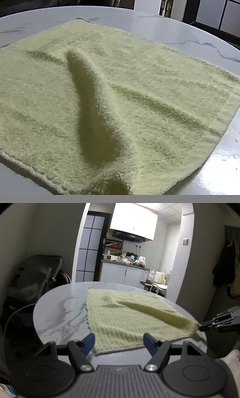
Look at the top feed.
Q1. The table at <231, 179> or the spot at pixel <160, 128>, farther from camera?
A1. the spot at pixel <160, 128>

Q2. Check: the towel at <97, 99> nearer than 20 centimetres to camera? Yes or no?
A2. no

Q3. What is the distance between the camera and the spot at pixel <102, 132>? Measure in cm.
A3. about 23.7 centimetres

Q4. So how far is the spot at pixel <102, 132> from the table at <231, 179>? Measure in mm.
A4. about 122 millimetres

